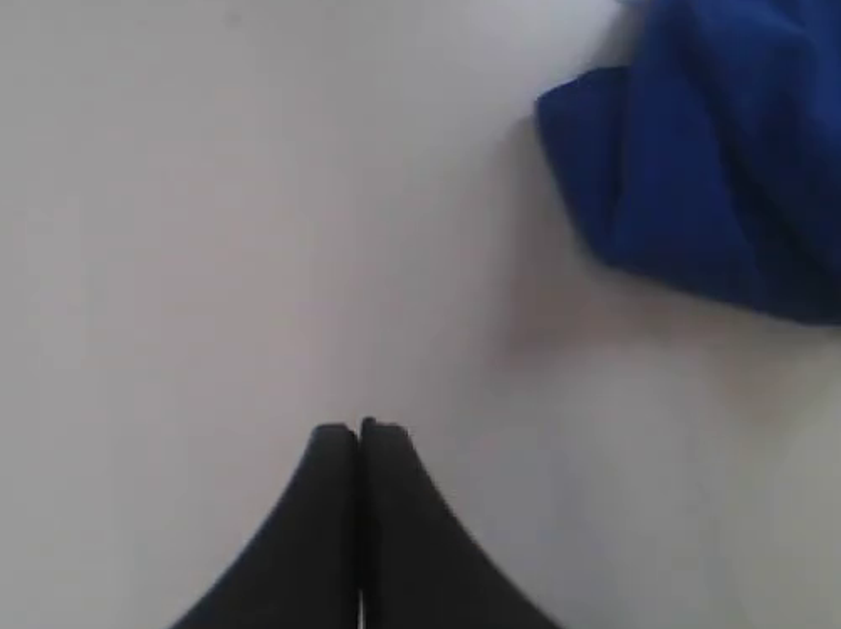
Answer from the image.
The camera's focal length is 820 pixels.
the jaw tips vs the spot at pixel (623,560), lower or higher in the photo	higher
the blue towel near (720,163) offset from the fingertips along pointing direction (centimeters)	20.1
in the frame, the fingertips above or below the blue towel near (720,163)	below
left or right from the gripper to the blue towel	right
